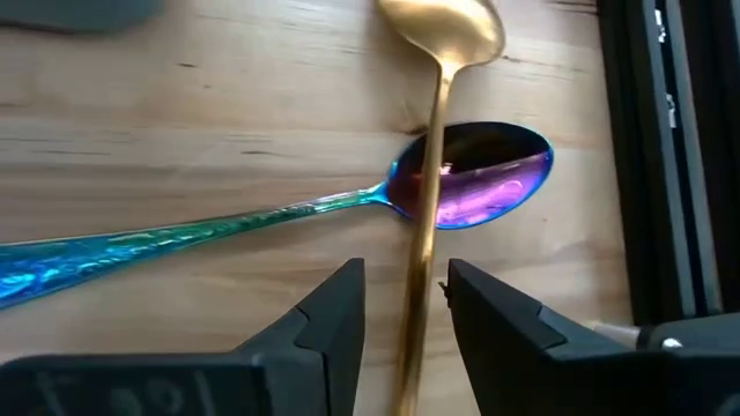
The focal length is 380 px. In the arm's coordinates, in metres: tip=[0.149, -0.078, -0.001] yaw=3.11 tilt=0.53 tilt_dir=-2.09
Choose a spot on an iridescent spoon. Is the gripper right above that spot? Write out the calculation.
Iridescent spoon: at (497, 165)
Where the gripper would land: (402, 269)
Offset right in the picture ≈ 0.026 m
Offset up in the picture ≈ 0.032 m
Picture right, in the arm's axes = (cos(yaw), sin(yaw)) = (cos(3.11), sin(3.11)) = (-1.000, 0.032)
Picture up, in the arm's axes = (-sin(yaw), cos(yaw)) = (-0.032, -1.000)
Move = offset right × picture right + offset up × picture up = 0.026 × (-1.000, 0.032) + 0.032 × (-0.032, -1.000) = (-0.027, -0.031) m
Goal = tip + move = (0.149, -0.078) + (-0.027, -0.031) = (0.122, -0.109) m
Length of the move = √((-0.027)² + (-0.031)²) = 0.041 m
Lined up (within 0.02 m)? 0.041 ≥ 0.02, so no
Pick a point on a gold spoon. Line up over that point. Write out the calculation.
Gold spoon: at (453, 28)
Where the gripper would land: (402, 269)
Offset right in the picture ≈ 0.016 m
Offset up in the picture ≈ 0.080 m
Picture right, in the arm's axes = (cos(yaw), sin(yaw)) = (cos(3.11), sin(3.11)) = (-1.000, 0.032)
Picture up, in the arm's axes = (-sin(yaw), cos(yaw)) = (-0.032, -1.000)
Move = offset right × picture right + offset up × picture up = 0.016 × (-1.000, 0.032) + 0.080 × (-0.032, -1.000) = (-0.019, -0.079) m
Goal = tip + move = (0.149, -0.078) + (-0.019, -0.079) = (0.130, -0.157) m
Length of the move = √((-0.019)² + (-0.079)²) = 0.081 m
Lined up before moving (within 0.02 m)? 0.081 ≥ 0.02, so no
